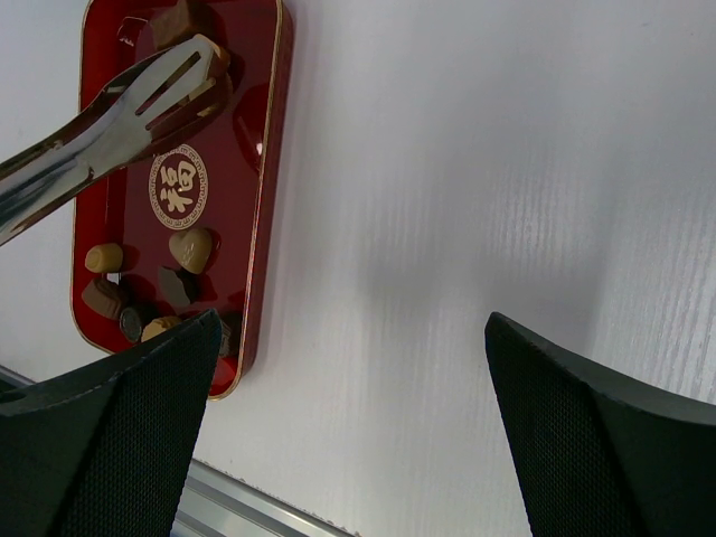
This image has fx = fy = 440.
Input: Point 251,422 or point 152,477: which one is nearer the camera?
Output: point 152,477
Input: Which one is farther, camera-wise: point 159,36 or point 374,201?
Output: point 159,36
Input: What's the z-distance of point 41,133 from the camera?
Output: 13.9 inches
Input: What distance is there between point 251,422 and point 41,133?
Output: 11.5 inches
Input: Can you estimate how far point 159,36 is from point 374,201?
Output: 6.7 inches
